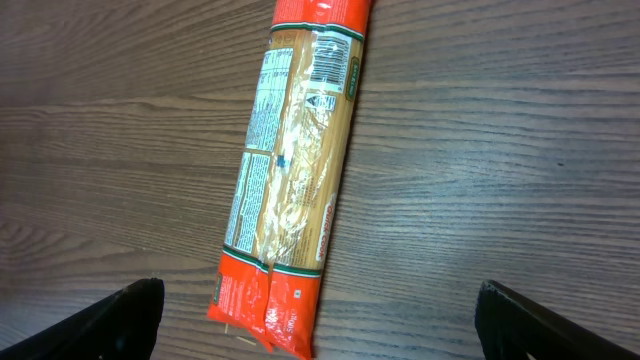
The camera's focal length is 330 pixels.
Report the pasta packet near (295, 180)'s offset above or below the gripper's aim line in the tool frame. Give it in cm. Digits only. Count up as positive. -2.9
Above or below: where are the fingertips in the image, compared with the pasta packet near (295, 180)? below
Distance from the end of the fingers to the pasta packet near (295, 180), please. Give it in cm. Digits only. 14.8
